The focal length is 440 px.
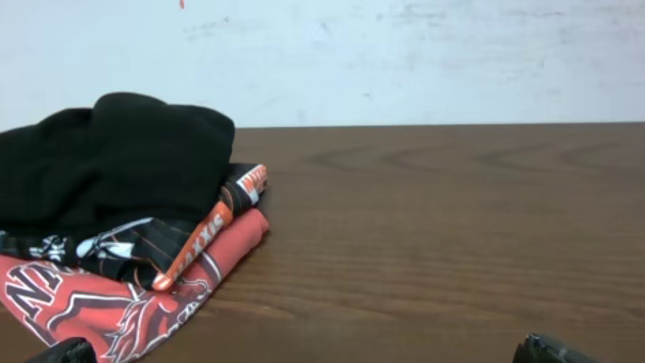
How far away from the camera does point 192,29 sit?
22.45 inches

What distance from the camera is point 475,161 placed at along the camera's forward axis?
52.2cm

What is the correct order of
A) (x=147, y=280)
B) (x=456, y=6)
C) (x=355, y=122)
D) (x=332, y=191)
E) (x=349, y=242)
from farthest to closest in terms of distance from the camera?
(x=355, y=122) > (x=456, y=6) > (x=332, y=191) > (x=349, y=242) > (x=147, y=280)

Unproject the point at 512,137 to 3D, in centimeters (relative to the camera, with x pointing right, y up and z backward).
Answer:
(24.1, 5.6, -57.4)

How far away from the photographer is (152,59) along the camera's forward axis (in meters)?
0.59

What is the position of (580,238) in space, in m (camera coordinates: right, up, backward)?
(0.227, -0.050, -0.393)

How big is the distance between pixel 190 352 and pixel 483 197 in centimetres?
31.6

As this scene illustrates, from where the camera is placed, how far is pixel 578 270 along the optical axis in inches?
14.03

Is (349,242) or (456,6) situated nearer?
(349,242)

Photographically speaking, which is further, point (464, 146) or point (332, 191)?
point (464, 146)

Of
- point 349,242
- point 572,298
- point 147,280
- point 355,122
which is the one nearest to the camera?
point 147,280

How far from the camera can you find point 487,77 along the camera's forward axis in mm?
586

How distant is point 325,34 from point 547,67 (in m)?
0.29

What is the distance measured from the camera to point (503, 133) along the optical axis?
587 millimetres

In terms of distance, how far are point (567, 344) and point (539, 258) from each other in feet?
0.29

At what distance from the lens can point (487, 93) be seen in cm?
59.6

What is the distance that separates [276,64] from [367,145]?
0.16 metres

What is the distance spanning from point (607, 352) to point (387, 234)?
18.5 centimetres

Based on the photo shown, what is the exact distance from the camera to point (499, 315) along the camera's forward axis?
318 millimetres

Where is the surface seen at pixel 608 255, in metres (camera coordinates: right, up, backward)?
(0.239, -0.062, -0.372)

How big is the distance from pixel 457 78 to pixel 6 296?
0.54 meters

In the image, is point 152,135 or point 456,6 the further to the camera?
point 456,6

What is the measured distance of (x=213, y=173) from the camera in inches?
13.63
